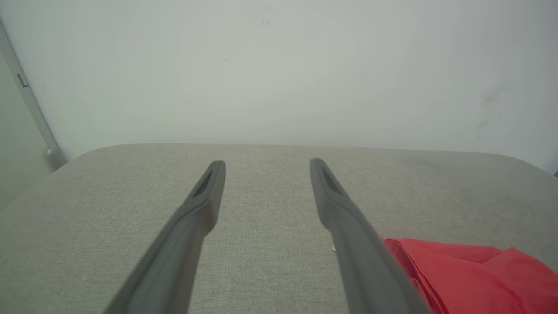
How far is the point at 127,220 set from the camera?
27.8cm

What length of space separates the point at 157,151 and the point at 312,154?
0.332 meters

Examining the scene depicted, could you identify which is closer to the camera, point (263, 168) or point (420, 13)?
point (263, 168)

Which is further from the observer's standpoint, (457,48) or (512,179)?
(457,48)

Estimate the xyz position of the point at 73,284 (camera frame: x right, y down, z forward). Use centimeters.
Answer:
(-20.7, 13.7, 20.3)

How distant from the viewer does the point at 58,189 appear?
333 millimetres

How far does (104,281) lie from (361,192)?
0.350 meters

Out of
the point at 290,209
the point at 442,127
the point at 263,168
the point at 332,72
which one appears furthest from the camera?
the point at 442,127

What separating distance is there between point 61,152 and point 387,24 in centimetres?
107.9

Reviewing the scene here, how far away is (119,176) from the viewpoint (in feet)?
1.194

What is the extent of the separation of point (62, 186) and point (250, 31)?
505mm

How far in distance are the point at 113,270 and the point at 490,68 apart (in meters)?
0.981

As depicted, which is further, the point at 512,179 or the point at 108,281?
the point at 512,179

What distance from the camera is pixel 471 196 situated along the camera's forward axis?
14.02 inches

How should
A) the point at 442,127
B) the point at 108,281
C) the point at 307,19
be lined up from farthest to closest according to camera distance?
the point at 442,127, the point at 307,19, the point at 108,281

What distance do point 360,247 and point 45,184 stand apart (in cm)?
51.0

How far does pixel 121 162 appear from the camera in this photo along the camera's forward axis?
406 mm

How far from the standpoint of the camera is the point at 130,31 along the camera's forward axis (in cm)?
52.6

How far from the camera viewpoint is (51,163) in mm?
663

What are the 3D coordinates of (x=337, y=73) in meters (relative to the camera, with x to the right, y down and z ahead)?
(0.168, -0.214, 0.601)

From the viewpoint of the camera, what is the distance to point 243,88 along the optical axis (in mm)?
608

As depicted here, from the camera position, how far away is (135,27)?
522mm

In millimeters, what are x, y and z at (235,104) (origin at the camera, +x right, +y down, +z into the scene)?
(-125, -134, 630)
